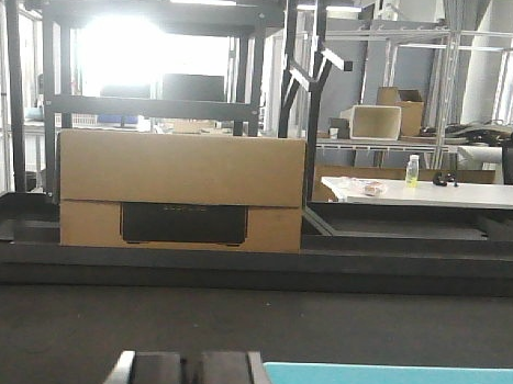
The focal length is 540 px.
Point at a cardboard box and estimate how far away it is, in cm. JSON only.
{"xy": [134, 187], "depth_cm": 99.3}
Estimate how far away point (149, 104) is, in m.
1.574
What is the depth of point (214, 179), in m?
1.002
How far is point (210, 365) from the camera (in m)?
0.101
